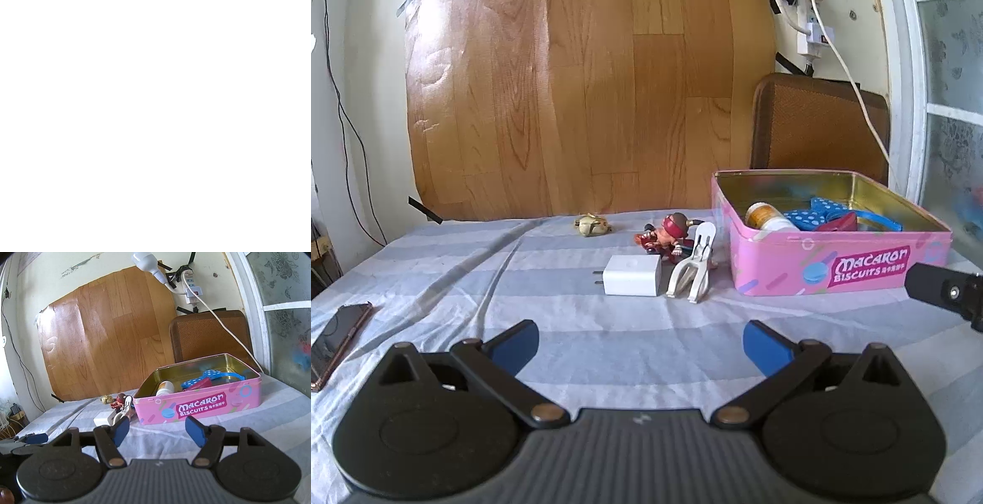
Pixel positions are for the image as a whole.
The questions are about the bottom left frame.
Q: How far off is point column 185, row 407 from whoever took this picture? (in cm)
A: 29.2
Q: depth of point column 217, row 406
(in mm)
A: 278
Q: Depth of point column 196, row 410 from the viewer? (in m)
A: 0.290
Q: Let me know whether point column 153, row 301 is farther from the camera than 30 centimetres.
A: yes
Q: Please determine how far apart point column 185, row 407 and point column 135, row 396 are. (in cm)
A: 11.6
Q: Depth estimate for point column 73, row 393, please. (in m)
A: 0.667
